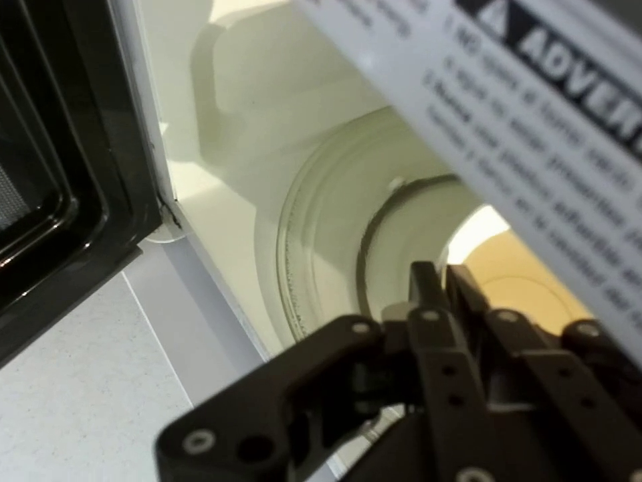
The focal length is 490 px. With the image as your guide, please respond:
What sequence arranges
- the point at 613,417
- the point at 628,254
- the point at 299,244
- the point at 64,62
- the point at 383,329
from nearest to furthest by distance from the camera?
the point at 628,254
the point at 613,417
the point at 383,329
the point at 64,62
the point at 299,244

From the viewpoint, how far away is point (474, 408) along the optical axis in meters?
0.09

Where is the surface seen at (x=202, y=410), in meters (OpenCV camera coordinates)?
(-0.022, 0.032, 0.093)

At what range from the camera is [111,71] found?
0.22m

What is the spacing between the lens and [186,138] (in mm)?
272

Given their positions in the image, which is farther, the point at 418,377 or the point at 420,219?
the point at 420,219

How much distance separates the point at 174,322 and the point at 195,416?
23.2cm

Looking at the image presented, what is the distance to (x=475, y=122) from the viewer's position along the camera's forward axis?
7.2cm

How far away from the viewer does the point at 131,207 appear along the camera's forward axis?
289 mm

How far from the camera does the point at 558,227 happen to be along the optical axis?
0.07m

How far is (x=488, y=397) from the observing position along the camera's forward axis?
0.413ft

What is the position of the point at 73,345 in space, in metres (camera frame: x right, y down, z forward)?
(-0.395, 0.167, 0.809)

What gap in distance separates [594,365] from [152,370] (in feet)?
2.59

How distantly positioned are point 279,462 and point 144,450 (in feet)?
2.47

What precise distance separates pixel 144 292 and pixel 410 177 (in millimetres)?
190

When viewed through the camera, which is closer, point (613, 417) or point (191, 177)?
point (613, 417)

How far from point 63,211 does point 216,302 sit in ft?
0.34

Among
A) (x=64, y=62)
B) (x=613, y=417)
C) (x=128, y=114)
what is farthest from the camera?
(x=128, y=114)

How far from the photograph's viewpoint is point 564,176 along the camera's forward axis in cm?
6.3

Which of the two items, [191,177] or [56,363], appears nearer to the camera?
[191,177]

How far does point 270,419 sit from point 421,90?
2.51 inches

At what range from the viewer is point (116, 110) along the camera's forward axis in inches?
9.26

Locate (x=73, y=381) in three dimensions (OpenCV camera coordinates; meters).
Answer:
(-0.380, 0.216, 0.780)
